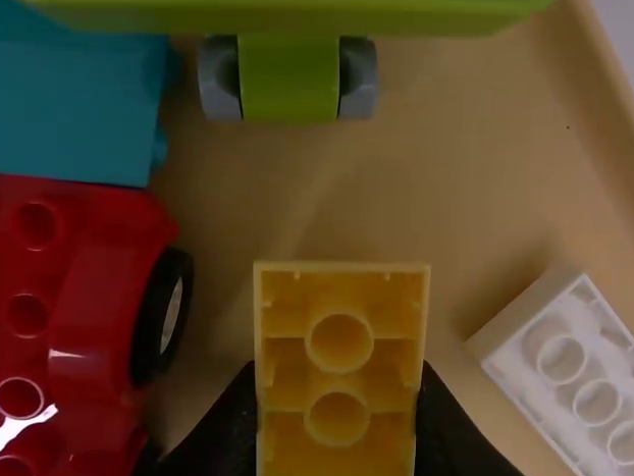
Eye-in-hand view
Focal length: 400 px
Which one is closer up, the spot at 616,451 or the spot at 215,54? Reply in plain English.
It's the spot at 215,54.

How far into the scene is the spot at 536,148, counting from the camera? No need to be exact. Reply in plain English.
Around 9 cm.

The spot at 131,125 or the spot at 604,148: which one is nearer the camera? Reply in plain English.
The spot at 131,125, I think.

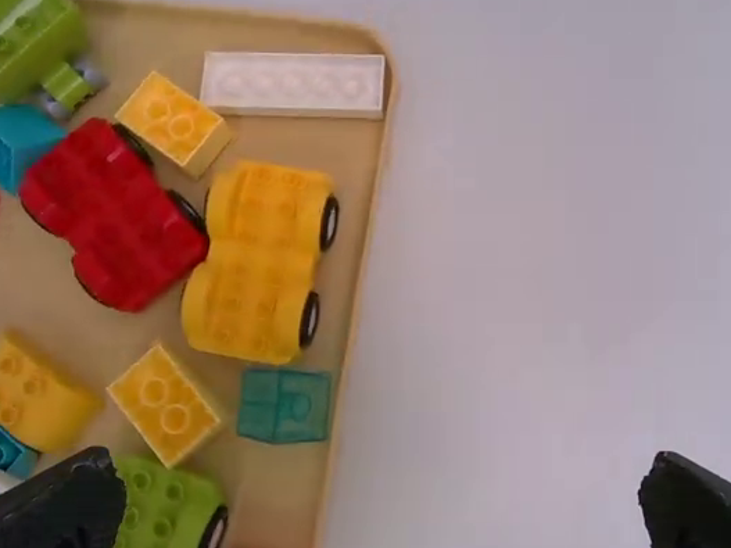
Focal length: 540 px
Which one is closer up, the spot at 49,379 or the spot at 549,40? Reply in plain English.
It's the spot at 49,379.

How far into the scene is the spot at 336,394, counting from the camera? No need to be exact. Reply in plain English.
Around 26 cm.

The spot at 412,391 or the spot at 108,515: which one is nearer the camera? Reply in plain English.
The spot at 108,515, I think.

